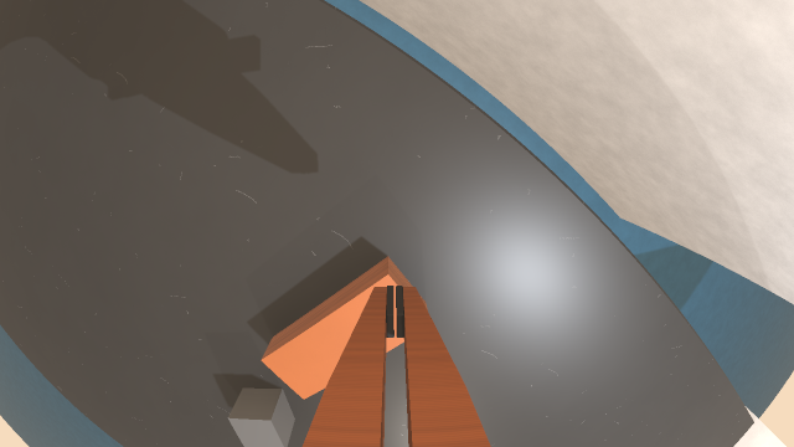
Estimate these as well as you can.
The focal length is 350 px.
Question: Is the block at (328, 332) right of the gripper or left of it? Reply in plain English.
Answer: Left, as far as I can tell.

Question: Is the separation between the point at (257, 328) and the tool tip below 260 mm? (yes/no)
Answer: yes

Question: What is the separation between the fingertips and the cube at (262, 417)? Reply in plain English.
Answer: It measures 160 mm.

